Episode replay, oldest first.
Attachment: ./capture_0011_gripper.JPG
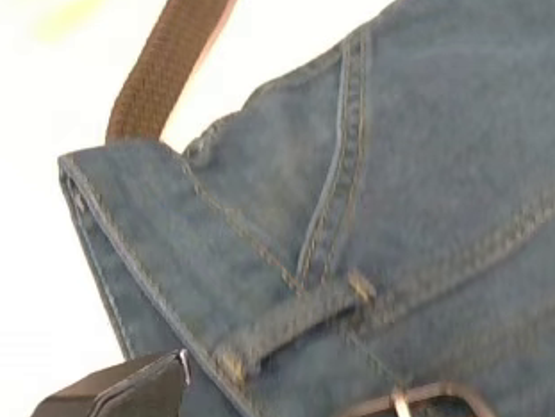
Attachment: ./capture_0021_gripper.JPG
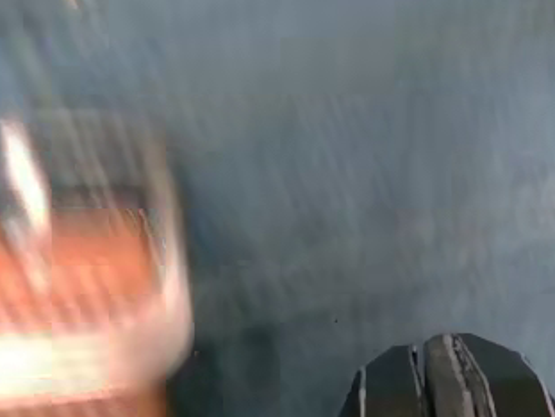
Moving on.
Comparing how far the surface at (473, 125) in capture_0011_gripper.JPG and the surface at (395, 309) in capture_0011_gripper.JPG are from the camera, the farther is the surface at (473, 125) in capture_0011_gripper.JPG.
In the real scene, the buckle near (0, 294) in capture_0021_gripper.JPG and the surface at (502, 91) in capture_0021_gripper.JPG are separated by 106 millimetres, point to point.
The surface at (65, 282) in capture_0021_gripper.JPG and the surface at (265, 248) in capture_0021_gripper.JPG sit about 42 millimetres from each other.
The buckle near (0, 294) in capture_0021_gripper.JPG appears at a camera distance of 109 millimetres.
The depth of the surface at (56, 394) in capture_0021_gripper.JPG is 106 millimetres.
